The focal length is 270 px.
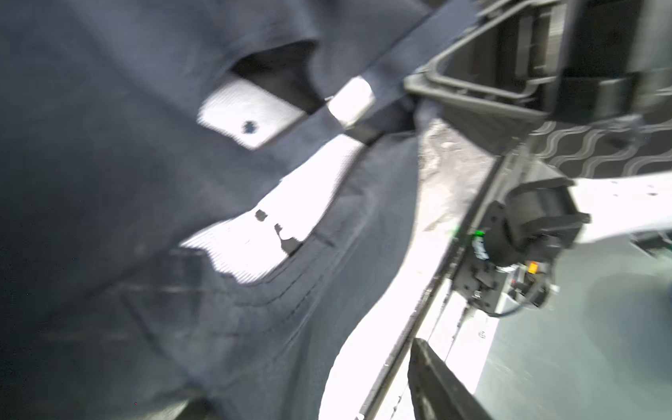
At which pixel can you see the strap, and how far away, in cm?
(413,48), 13.4 cm

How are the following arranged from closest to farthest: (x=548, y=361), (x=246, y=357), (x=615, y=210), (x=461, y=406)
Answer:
1. (x=461, y=406)
2. (x=246, y=357)
3. (x=615, y=210)
4. (x=548, y=361)

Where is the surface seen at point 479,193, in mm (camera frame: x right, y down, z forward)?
(274, -30, 511)

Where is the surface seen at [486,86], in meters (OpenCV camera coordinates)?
(0.086, -0.066, 0.151)

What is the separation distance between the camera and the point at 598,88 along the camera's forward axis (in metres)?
0.129

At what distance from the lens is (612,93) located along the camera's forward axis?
129 mm

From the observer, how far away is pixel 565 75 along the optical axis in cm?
14.0

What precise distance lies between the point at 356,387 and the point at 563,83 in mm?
332

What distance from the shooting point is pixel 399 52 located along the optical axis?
136 mm

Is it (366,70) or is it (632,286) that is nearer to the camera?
(366,70)

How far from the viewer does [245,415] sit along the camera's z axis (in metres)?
0.096

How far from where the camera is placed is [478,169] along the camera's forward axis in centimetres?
54.2

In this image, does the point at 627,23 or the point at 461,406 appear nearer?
the point at 461,406

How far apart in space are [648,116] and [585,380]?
41.4 cm

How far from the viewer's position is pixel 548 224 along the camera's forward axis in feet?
1.078

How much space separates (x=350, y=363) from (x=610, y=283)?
1.593 feet

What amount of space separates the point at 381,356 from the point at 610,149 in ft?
1.898

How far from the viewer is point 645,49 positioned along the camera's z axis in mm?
119
